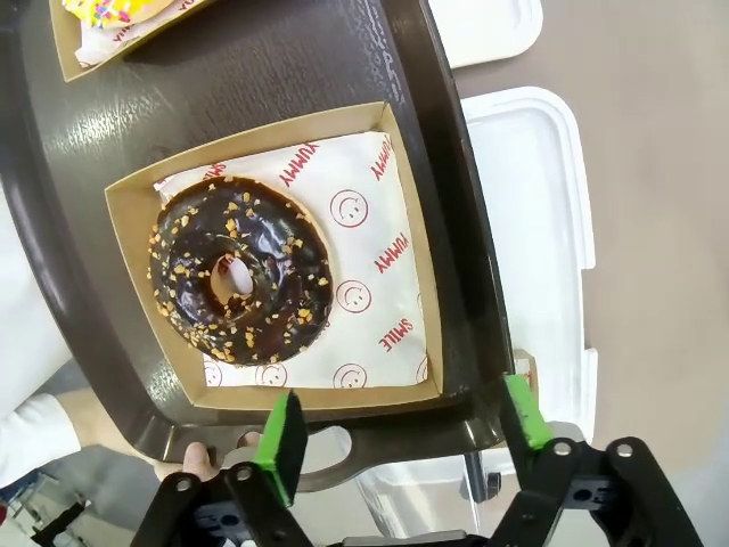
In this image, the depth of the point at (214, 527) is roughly 0.086 m.
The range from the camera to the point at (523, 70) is 0.341 m.
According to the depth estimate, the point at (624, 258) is 0.403 m from the camera.
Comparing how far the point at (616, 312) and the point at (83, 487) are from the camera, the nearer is the point at (616, 312).
